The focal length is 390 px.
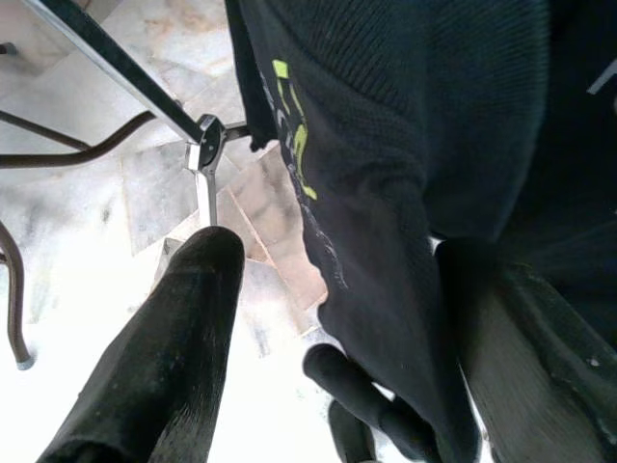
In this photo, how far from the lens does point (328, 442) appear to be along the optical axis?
0.688 metres

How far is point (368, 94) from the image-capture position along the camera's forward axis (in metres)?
0.071

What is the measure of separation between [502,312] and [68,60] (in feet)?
3.692

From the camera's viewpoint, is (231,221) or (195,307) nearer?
(195,307)

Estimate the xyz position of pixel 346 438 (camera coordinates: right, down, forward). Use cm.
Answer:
(6.0, 35.4, 66.4)

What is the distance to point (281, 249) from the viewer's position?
0.785 m

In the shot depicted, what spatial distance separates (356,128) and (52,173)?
97.8 centimetres

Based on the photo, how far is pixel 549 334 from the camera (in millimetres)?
60

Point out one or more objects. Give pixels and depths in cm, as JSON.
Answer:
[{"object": "black shirt", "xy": [406, 145], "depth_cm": 7.2}]

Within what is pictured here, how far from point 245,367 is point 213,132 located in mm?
438

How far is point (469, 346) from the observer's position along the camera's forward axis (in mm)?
77

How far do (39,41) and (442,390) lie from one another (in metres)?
1.198

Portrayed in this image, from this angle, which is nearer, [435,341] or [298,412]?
[435,341]

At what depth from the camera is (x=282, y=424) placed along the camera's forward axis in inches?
27.58

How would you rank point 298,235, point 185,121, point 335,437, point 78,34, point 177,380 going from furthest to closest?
point 298,235
point 335,437
point 185,121
point 78,34
point 177,380

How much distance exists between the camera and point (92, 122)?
0.877 meters

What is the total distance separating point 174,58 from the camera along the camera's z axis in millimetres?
915

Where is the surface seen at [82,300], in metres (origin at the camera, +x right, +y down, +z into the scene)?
(-0.465, 0.140, 0.785)
